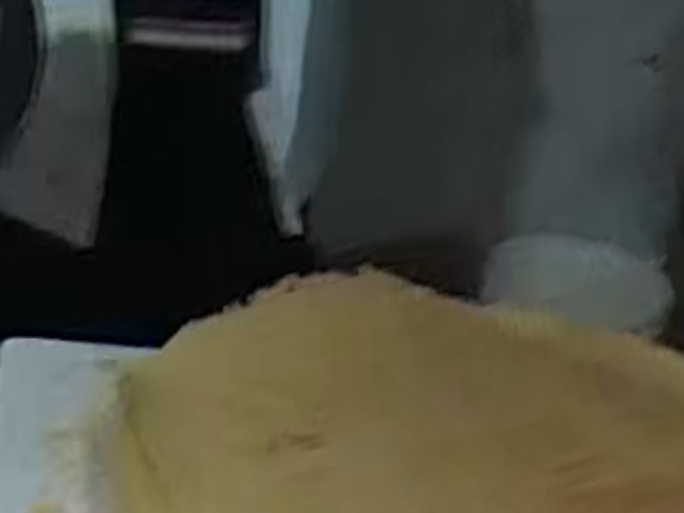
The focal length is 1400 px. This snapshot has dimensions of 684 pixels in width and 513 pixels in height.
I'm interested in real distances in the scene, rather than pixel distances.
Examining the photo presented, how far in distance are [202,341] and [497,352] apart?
0.26 meters

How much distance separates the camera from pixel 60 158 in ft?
4.65

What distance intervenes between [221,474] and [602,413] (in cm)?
35.2

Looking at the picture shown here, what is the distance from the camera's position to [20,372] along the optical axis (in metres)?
1.20

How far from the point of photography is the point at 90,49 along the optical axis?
4.451 ft

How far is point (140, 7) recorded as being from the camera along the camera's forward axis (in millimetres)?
1490

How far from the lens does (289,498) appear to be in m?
1.05

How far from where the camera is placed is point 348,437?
1.13m

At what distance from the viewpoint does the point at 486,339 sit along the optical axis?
50.45 inches

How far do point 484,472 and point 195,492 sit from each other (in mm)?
235

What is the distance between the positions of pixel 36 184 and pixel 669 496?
0.69 meters

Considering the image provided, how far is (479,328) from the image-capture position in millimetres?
1302

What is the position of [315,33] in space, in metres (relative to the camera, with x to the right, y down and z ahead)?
(-0.031, -0.252, 1.601)

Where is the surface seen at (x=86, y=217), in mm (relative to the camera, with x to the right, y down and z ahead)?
(-281, -43, 1518)

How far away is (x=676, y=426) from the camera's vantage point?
1.22 metres

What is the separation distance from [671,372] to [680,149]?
115.6 cm

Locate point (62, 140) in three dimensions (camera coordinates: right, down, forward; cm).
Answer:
(-28.3, -11.7, 139.7)
